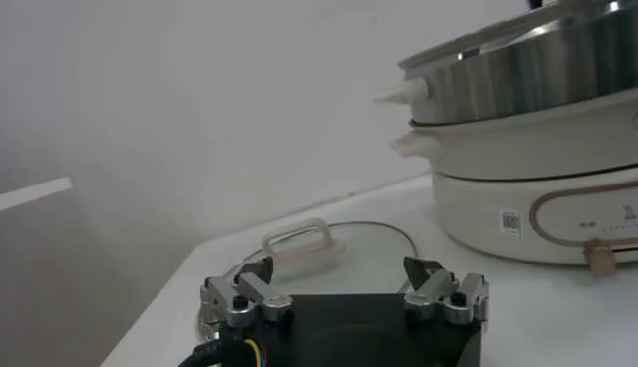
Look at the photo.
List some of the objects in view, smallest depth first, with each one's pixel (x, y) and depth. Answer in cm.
stainless steel steamer pot: [550, 91]; 24.5 cm
white electric cooker: [525, 126]; 26.3 cm
glass pot lid: [311, 256]; 42.7 cm

